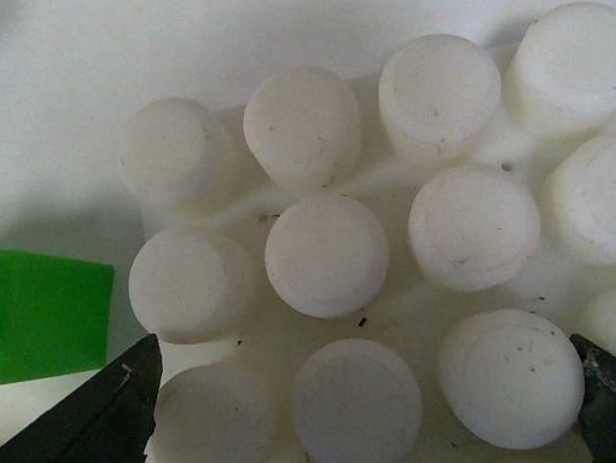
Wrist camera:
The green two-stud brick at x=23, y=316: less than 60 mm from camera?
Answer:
No
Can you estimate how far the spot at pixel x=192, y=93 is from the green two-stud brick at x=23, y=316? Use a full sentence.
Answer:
Between the green two-stud brick at x=23, y=316 and the spot at pixel x=192, y=93, the distance is 79 mm.
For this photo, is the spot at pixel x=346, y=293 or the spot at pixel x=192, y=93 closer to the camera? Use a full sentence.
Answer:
In the comparison between the spot at pixel x=346, y=293 and the spot at pixel x=192, y=93, the closer to the camera is the spot at pixel x=346, y=293.
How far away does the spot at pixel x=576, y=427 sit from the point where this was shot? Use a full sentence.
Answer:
The depth of the spot at pixel x=576, y=427 is 93 mm.
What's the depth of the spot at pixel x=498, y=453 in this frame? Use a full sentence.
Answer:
The spot at pixel x=498, y=453 is at a depth of 99 mm.
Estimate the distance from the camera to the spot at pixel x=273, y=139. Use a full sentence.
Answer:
The spot at pixel x=273, y=139 sits 105 mm from the camera.
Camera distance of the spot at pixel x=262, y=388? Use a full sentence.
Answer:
The estimated depth of the spot at pixel x=262, y=388 from the camera is 97 mm.
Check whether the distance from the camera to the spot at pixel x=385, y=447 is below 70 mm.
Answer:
No
